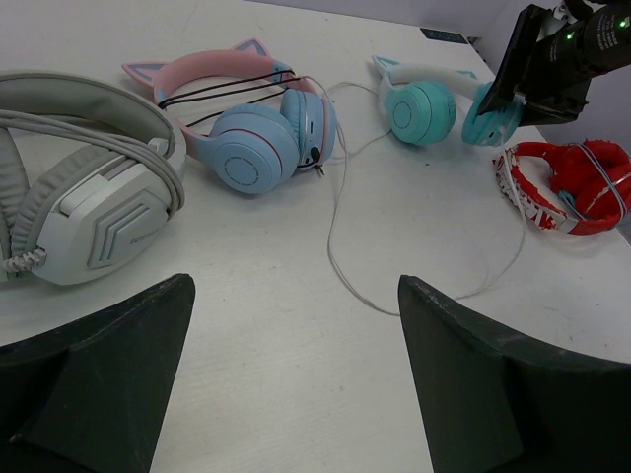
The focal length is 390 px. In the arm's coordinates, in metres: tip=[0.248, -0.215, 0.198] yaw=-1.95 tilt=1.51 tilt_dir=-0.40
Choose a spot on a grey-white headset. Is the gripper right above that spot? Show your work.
Grey-white headset: pixel (89, 197)
Going straight down, the gripper lands at: (218, 395)
Gap right in the picture: about -0.106 m
Gap up in the picture: about 0.084 m
Picture right, in the arm's axes = (cos(yaw), sin(yaw)) = (cos(-1.95), sin(-1.95)) = (-0.370, -0.929)
Picture up, in the arm's axes = (-sin(yaw), cos(yaw)) = (0.929, -0.370)
Move = gap right * picture right + gap up * picture up = -0.106 * (-0.370, -0.929) + 0.084 * (0.929, -0.370) = (0.117, 0.067) m
New position = tip + move = (0.248, -0.215) + (0.117, 0.067) = (0.365, -0.148) m
Distance to move = sqrt(0.117^2 + 0.067^2) = 0.135 m
Lined up (within 0.02 m)? 0.135 >= 0.02, so no
